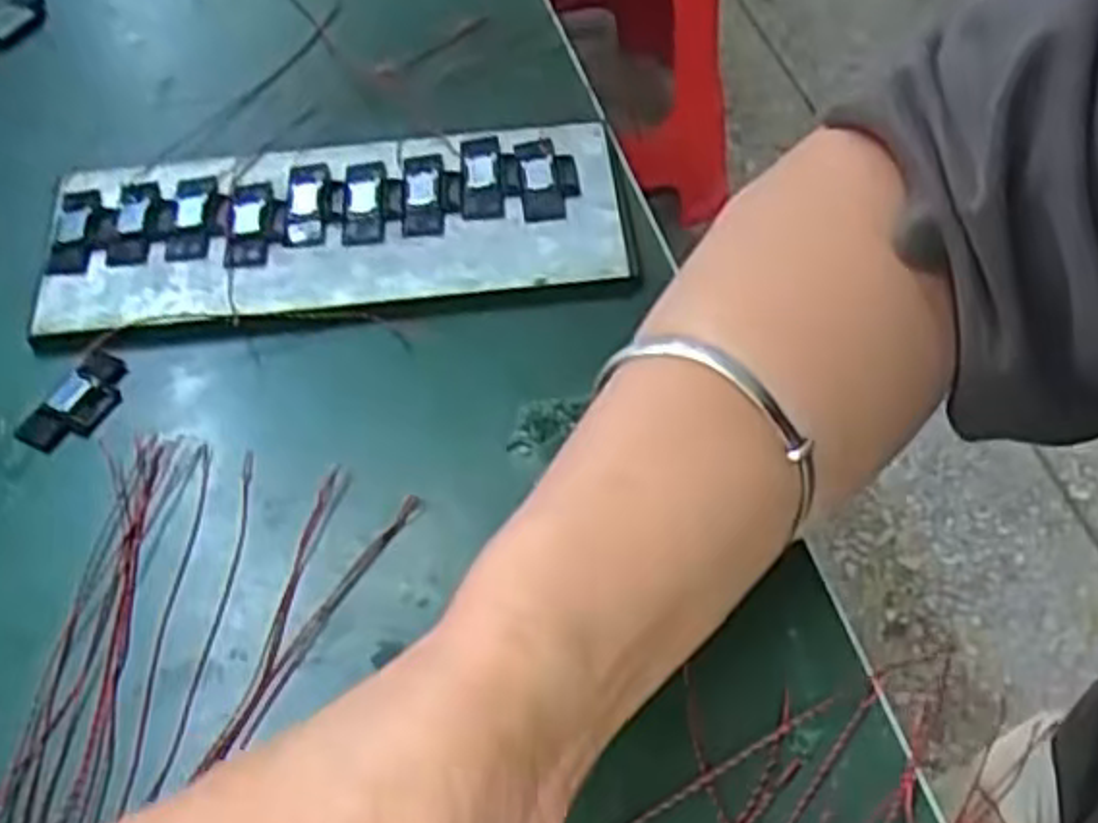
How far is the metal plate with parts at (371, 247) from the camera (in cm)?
39.9
